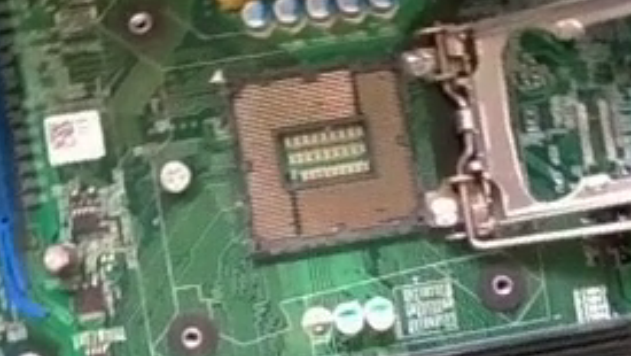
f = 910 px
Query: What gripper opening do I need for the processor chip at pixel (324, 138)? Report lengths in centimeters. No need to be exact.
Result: 4
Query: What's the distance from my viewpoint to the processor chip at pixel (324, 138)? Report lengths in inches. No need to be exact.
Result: 9
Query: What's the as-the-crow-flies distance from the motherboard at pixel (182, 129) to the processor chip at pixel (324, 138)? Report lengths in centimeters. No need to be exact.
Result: 3
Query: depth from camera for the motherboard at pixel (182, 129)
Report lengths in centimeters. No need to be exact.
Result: 22
